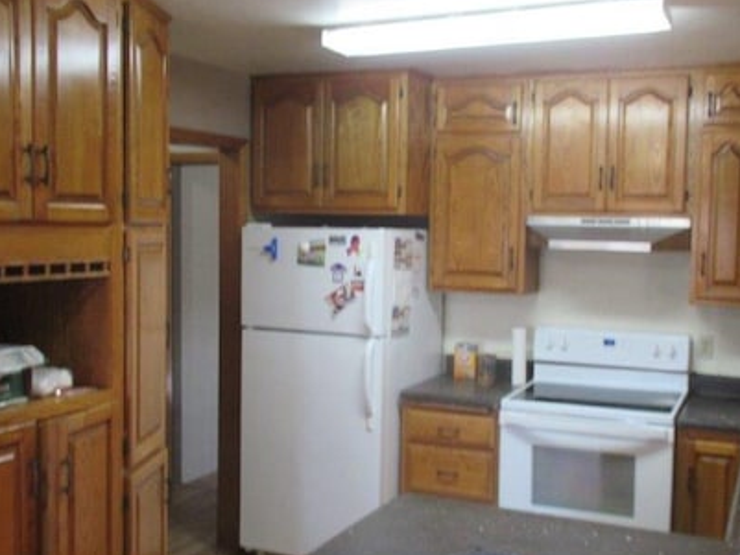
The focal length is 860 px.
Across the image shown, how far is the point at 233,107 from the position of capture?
4006mm

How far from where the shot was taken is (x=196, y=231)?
532 centimetres

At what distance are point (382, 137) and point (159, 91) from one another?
120 centimetres

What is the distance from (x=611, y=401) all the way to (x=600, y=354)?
0.38 meters

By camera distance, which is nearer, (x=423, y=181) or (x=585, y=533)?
(x=585, y=533)

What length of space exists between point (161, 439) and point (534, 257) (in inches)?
76.2

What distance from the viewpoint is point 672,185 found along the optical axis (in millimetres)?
3532

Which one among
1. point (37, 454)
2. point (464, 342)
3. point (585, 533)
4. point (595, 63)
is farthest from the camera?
point (464, 342)

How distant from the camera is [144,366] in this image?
2.83 meters

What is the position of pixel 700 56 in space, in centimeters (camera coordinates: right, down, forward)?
(130, -87, 330)

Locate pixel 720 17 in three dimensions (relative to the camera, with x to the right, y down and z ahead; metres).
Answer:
(1.14, -0.84, 2.72)

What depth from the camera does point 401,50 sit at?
10.4ft

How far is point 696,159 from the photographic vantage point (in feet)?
11.4

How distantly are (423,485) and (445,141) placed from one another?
1577 millimetres

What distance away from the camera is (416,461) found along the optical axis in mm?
3850

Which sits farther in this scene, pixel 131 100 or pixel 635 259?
pixel 635 259

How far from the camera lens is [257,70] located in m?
3.97

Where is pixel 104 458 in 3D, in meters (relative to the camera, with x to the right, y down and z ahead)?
(-0.80, 0.54, 2.62)

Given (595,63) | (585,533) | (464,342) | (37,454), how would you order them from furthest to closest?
1. (464,342)
2. (595,63)
3. (37,454)
4. (585,533)

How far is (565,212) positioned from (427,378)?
1077mm

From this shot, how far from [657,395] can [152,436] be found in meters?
2.19

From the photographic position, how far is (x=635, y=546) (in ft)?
6.33

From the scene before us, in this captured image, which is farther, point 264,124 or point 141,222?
point 264,124
